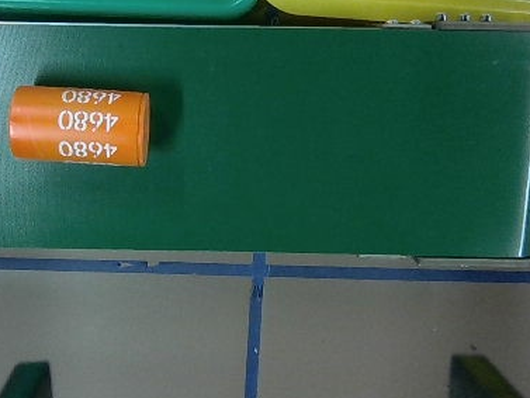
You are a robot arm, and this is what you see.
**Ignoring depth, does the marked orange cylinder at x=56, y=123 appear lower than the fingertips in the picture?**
No.

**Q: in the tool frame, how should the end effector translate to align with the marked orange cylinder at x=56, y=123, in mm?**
Left: 97 mm, up: 41 mm.

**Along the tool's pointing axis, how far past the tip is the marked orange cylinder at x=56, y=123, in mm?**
237 mm.

